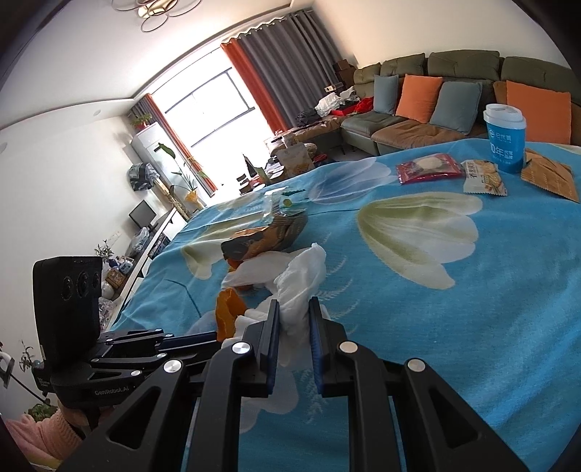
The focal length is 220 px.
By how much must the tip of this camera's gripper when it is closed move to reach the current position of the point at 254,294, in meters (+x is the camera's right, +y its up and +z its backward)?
(-0.041, -0.009, -0.097)

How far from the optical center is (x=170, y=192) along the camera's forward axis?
3.075m

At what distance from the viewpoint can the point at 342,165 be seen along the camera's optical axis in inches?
13.57

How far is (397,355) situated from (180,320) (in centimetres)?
24.9

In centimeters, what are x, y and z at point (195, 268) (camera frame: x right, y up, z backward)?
(-15.3, -2.8, -32.9)

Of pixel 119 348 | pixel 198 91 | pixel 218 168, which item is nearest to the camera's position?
pixel 119 348

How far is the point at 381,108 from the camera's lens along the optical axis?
1689mm

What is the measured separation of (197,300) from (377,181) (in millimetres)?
284

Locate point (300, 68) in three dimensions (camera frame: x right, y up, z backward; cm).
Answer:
(12.0, 298.9, -275.0)

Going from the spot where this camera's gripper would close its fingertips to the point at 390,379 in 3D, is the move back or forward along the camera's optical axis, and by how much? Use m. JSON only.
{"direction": "back", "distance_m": 0.060}

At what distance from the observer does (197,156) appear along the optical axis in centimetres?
366.7

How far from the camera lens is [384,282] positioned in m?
0.166

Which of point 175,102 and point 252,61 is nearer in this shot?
point 252,61

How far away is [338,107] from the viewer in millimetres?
2401

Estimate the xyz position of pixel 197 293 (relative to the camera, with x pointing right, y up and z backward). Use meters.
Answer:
(-0.127, -0.057, -0.277)

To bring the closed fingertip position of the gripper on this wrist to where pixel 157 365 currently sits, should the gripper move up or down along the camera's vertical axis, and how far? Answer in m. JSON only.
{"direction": "down", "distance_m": 0.039}

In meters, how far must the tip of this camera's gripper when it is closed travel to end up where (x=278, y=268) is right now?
0.075

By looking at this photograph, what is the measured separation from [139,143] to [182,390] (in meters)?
4.017

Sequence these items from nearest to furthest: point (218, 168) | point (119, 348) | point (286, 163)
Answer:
point (119, 348) < point (286, 163) < point (218, 168)

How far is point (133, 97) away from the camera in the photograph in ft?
7.648

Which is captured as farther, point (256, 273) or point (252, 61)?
point (252, 61)

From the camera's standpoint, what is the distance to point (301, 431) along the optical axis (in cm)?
10.9

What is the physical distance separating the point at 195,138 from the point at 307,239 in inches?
167.76

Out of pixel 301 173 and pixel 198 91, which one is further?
pixel 198 91

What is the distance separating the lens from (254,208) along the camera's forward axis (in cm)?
38.5

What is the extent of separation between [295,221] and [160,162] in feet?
12.189

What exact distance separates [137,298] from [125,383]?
34.7 centimetres
